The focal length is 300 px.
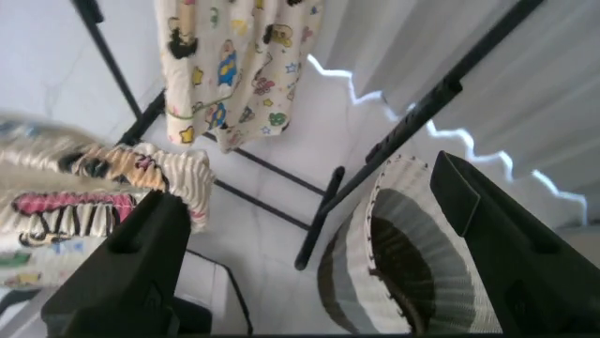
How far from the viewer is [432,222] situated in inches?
33.02

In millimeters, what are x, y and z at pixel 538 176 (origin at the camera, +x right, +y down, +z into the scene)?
(1112, 35, 1387)

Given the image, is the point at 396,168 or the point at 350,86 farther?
the point at 350,86

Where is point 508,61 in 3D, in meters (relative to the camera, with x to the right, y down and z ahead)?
(0.696, -0.355, 0.993)

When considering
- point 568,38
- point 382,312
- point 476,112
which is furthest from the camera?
point 476,112

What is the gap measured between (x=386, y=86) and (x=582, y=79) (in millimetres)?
640

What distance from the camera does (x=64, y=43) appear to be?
115.6cm

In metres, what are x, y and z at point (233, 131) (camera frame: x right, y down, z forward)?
(-0.145, -0.082, 0.673)

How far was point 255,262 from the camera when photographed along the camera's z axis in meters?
0.993

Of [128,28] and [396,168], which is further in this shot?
[128,28]

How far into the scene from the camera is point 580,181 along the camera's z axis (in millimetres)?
1322

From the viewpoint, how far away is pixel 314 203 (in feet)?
3.659

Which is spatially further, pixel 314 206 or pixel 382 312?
pixel 314 206

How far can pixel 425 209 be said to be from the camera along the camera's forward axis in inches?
32.88

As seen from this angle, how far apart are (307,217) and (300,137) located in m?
0.325

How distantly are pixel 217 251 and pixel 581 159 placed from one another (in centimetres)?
146.9

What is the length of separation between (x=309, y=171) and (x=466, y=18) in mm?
712

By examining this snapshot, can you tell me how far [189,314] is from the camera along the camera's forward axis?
681mm

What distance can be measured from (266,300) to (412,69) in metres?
0.995

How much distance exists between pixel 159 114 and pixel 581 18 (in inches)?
52.68

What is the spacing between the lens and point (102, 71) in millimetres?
1143

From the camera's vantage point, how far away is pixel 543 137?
3.934 feet

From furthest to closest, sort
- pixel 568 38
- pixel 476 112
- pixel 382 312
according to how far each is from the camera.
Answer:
pixel 476 112 > pixel 568 38 > pixel 382 312
